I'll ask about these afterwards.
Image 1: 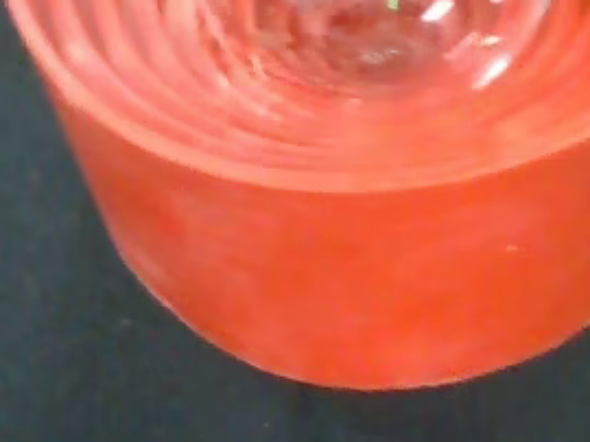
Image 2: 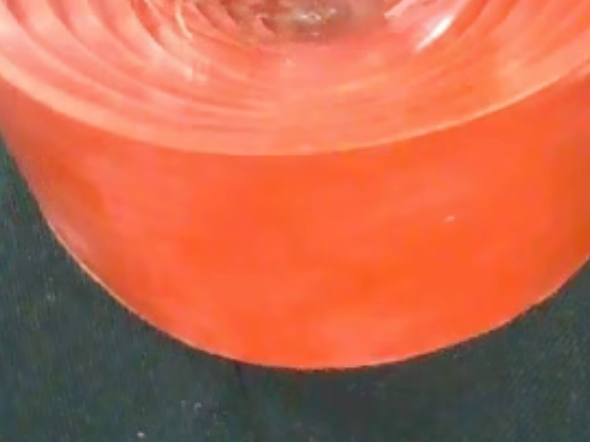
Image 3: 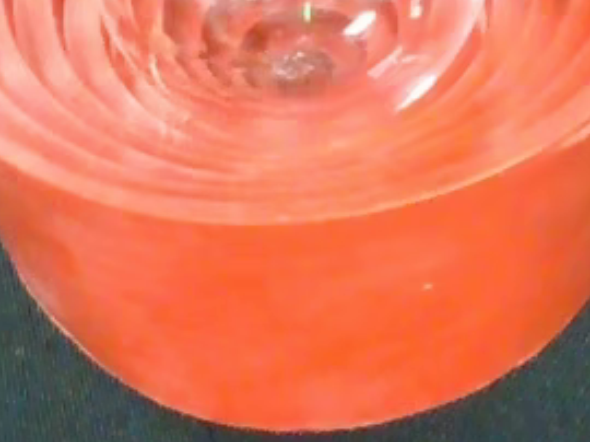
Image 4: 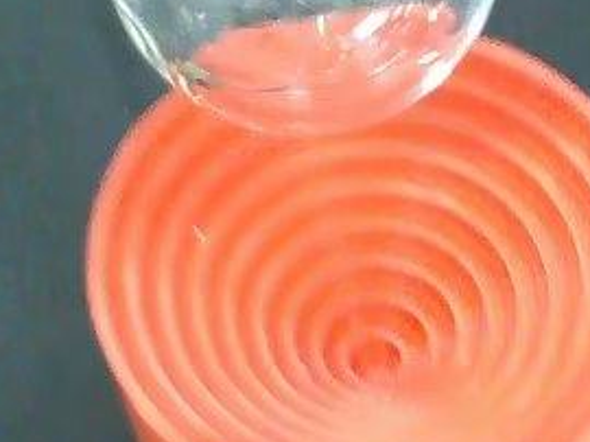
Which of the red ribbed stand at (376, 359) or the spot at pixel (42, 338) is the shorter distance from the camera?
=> The red ribbed stand at (376, 359)
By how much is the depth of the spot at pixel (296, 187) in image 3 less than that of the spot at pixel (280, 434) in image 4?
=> 74 mm
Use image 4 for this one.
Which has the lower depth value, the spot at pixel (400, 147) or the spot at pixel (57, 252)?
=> The spot at pixel (400, 147)
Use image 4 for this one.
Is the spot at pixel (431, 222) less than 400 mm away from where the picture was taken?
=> Yep
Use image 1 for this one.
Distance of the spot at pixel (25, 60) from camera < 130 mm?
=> Nope
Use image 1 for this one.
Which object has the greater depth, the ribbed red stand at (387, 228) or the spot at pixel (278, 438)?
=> The spot at pixel (278, 438)
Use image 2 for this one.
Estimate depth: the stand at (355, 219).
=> About 145 mm
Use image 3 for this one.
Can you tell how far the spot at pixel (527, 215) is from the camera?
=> About 143 mm
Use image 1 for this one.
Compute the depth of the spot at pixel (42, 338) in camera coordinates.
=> About 195 mm
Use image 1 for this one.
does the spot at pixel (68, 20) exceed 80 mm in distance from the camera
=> Yep
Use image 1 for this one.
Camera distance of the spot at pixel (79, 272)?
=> About 200 mm
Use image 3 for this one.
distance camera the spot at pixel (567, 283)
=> About 165 mm
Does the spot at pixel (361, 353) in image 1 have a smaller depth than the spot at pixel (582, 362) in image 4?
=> Yep
